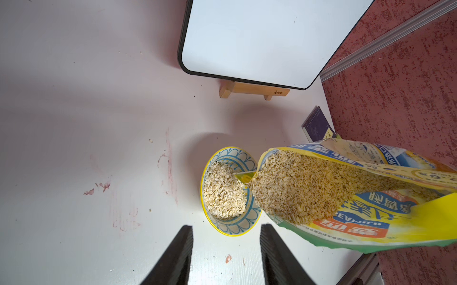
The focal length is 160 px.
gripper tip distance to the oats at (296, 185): 5 in
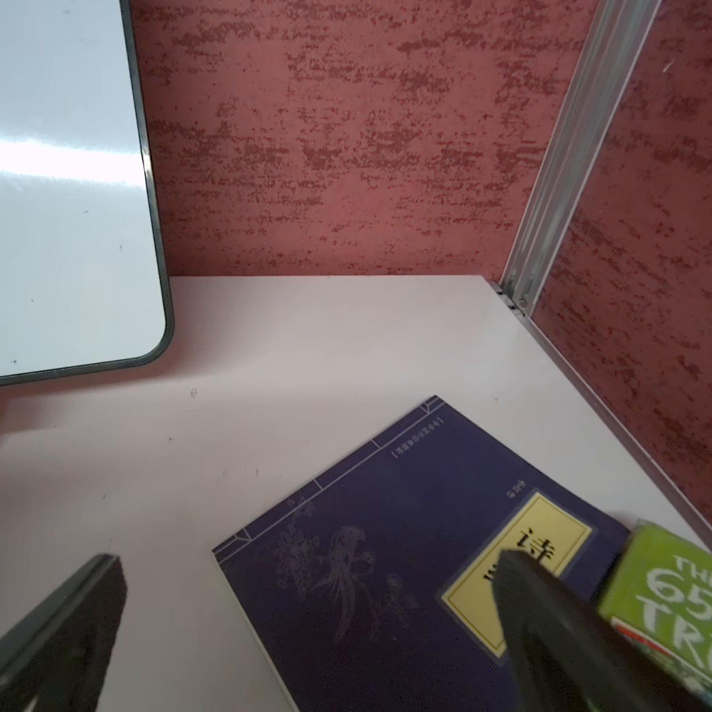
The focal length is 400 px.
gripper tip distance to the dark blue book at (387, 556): 5 in
